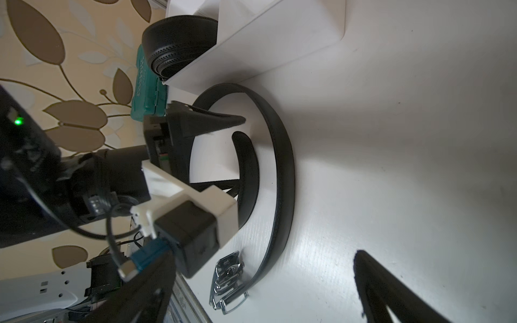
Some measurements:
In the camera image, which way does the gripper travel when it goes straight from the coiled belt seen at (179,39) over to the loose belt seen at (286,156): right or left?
right
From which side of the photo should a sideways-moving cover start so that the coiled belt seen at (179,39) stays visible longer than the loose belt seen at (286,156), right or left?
right
